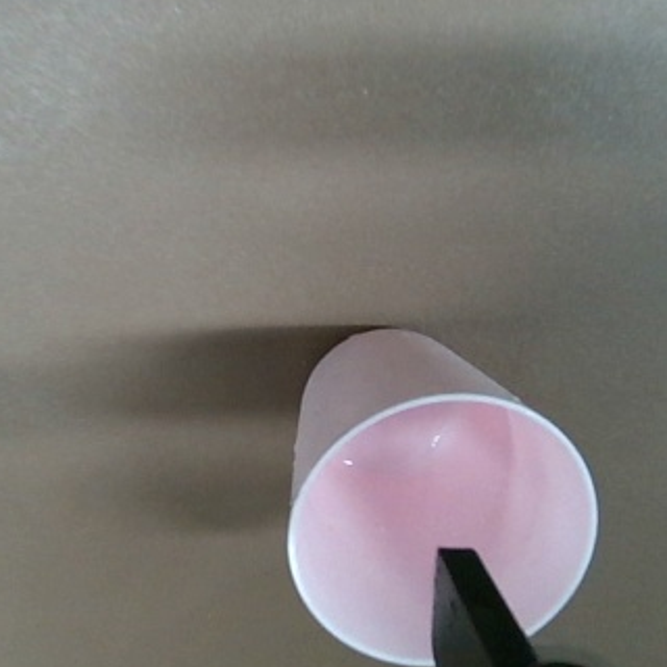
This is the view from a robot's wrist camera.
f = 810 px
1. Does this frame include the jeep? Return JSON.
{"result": false}
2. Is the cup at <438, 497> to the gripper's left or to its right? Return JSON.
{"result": "right"}
